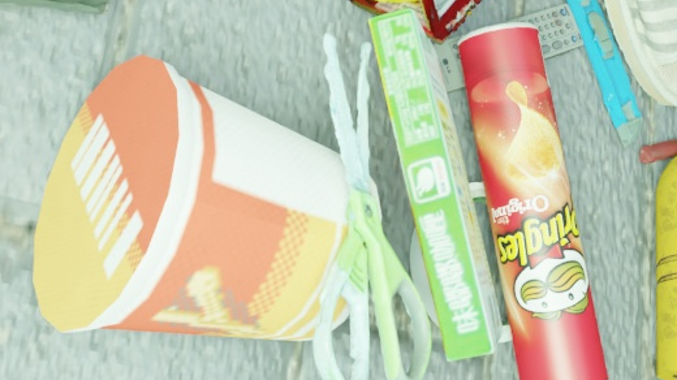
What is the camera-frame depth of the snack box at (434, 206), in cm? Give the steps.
Opposite edges: (398, 10), (474, 357)
Real size across the view: about 18.5 cm
Size in pixels = sqrt((474 - 398)^2 + (357 - 10)^2) = 355 px
Focal length: about 1190 px
Depth = focal length * real size / size in pixels = 1190 * 18.5 / 355 = 62.0 cm
